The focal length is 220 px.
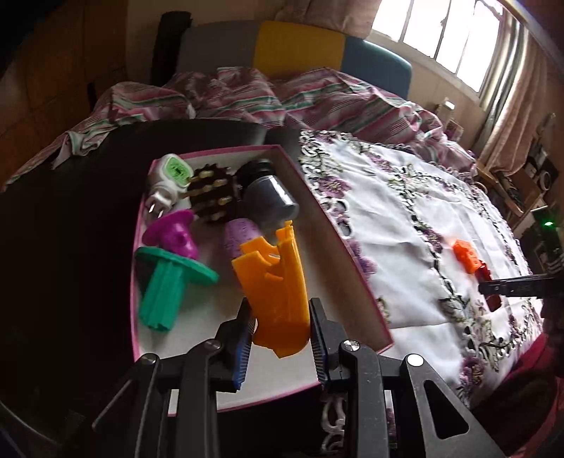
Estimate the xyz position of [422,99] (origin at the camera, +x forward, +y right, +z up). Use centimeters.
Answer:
(93.3, 92.0, 94.8)

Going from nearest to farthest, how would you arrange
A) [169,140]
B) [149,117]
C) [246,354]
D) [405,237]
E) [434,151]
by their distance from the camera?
[246,354], [405,237], [169,140], [149,117], [434,151]

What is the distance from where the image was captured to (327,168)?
0.347 metres

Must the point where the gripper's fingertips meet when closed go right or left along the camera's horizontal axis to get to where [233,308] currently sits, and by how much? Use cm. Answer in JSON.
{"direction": "left", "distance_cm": 4.0}

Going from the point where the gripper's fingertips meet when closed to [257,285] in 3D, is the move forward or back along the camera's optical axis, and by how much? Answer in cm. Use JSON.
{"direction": "back", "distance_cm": 3.5}

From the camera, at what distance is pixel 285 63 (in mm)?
688

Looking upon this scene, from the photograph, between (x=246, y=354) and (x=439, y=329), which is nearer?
(x=246, y=354)

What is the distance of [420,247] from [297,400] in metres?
0.262

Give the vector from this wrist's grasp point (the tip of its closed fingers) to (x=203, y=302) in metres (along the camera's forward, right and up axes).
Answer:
(0.046, -0.067, -0.014)

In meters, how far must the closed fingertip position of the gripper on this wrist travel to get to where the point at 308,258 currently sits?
0.097

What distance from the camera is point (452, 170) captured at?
510 millimetres

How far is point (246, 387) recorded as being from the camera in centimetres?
13.8

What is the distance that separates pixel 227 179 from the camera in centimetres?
20.1

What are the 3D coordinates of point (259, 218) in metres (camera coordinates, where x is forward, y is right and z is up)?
(0.216, -0.021, 0.028)

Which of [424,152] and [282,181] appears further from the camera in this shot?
[424,152]

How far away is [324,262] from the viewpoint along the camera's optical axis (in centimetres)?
22.0

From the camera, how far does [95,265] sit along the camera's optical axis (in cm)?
18.1

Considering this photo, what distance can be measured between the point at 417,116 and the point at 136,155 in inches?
33.56

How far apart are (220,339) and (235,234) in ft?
0.401

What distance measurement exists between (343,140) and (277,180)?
0.318m

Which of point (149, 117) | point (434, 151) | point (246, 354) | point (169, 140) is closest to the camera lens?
point (246, 354)

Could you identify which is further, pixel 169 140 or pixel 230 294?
pixel 169 140

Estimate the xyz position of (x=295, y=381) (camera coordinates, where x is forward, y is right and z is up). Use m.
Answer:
(0.145, 0.012, -0.106)

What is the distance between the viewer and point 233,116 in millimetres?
494

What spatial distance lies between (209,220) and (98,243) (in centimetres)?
15.5

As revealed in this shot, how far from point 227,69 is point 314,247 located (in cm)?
83.8

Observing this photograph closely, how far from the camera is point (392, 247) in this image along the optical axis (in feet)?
0.850
